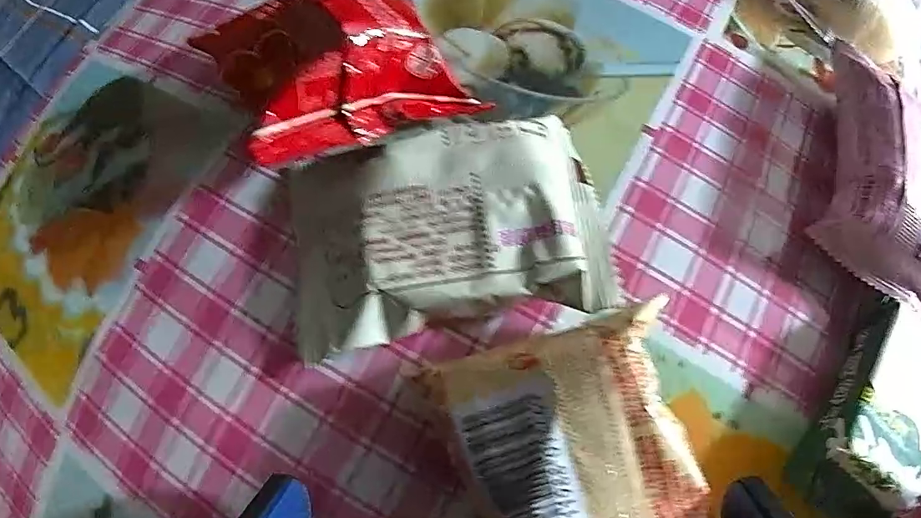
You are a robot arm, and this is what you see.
(1) For a narrow frame that holds only half the photo, left or right, which half should go in so the green biscuit packet at (882, 424) is excluded?
Solution: left
(2) After swapping the pink packet at (882, 187) with the red packet at (338, 72), is the pink packet at (882, 187) on the right or left side of the red packet at (338, 72), as seen by the camera?
Solution: left
(3) To close the gap between the red packet at (338, 72) and the beige snack packet at (599, 514) by moving only the beige snack packet at (599, 514), which way should the arm slide it in the image, left or right?
Solution: left
(4) After a quarter turn to the right, which edge would the pink packet at (882, 187) be closer to, the bottom or top?
Solution: bottom
(5) Suppose a detector swapped the horizontal pixel positions of the beige snack packet at (599, 514) and the green biscuit packet at (882, 424), with x growing rightward. Would the x-value it gives the beige snack packet at (599, 514) be too small or too large?
Solution: too large
